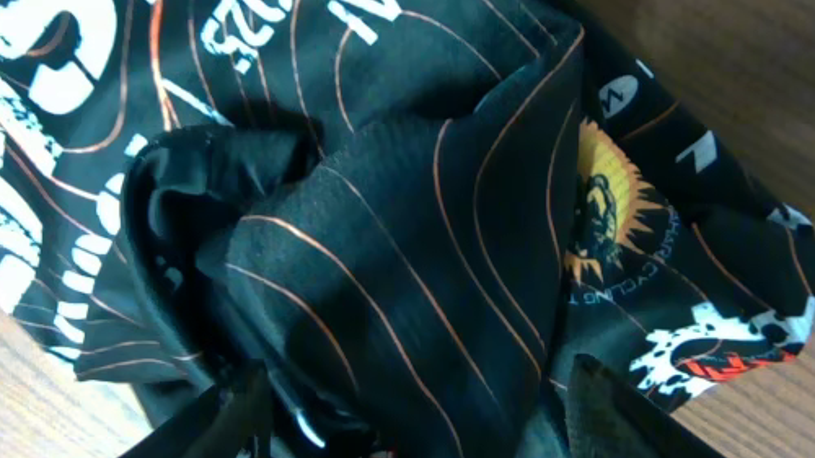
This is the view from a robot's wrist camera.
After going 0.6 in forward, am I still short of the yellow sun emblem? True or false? true
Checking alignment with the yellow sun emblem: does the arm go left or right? To bring the tool in line with the yellow sun emblem, nudge it right.
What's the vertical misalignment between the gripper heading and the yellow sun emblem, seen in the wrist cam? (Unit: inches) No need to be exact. To line the gripper up with the yellow sun emblem in its own frame, it must move 1 in up.
